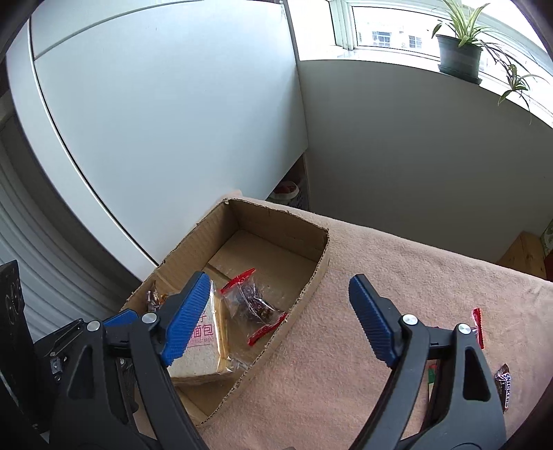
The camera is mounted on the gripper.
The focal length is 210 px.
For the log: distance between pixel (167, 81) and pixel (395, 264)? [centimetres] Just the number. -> 42
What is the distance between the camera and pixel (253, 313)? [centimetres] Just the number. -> 21
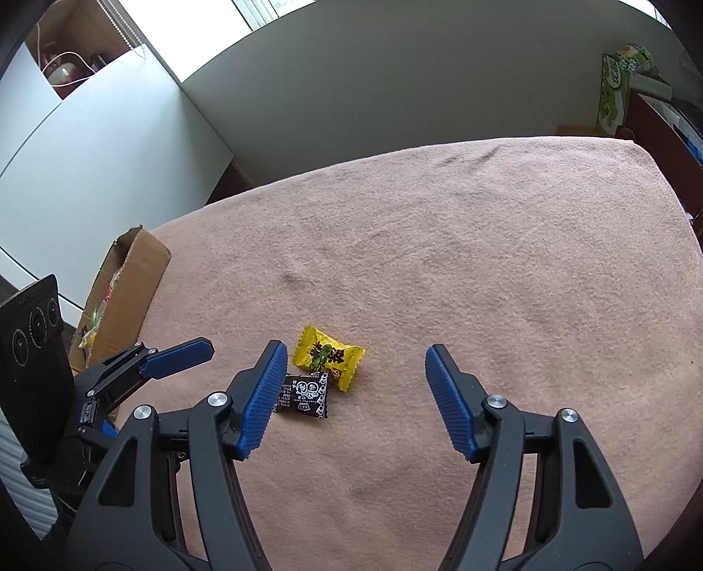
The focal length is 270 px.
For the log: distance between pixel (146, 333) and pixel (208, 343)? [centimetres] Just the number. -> 18
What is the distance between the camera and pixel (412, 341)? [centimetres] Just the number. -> 15
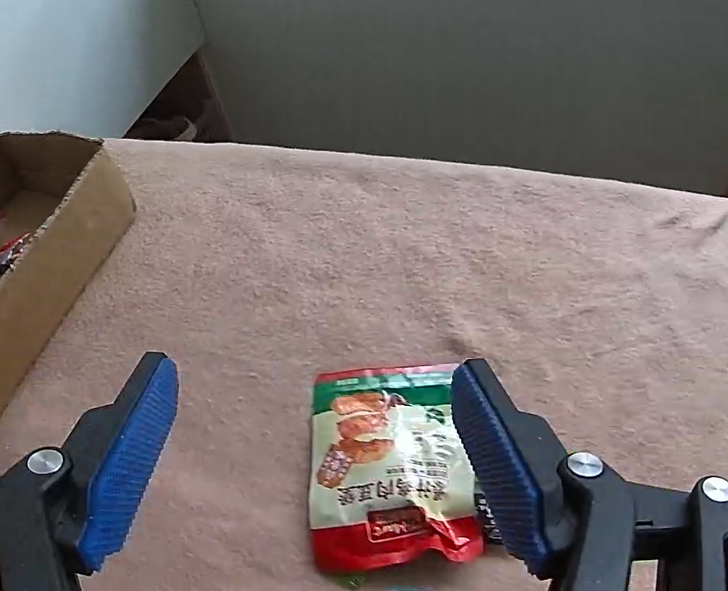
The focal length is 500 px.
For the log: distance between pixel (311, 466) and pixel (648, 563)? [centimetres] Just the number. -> 17
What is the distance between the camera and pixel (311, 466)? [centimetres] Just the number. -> 22
